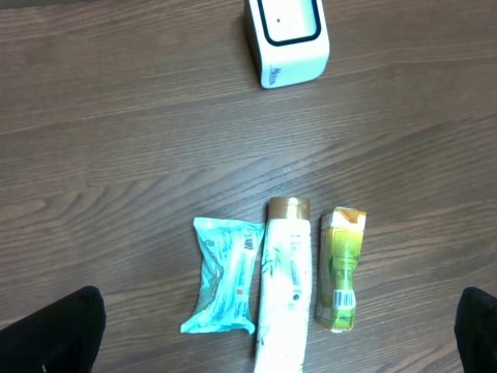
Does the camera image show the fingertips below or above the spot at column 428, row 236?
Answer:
Below.
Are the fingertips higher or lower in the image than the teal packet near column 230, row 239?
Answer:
Lower.
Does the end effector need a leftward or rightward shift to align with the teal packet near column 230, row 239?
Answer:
Left.
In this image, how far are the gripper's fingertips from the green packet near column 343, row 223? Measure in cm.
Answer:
29.3 cm.
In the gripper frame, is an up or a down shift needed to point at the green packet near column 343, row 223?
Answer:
Down.
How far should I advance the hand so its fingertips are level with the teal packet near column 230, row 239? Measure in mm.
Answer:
247 mm.
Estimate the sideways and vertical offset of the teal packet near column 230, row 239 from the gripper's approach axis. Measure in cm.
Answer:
Left: 5.1 cm and down: 14.9 cm.
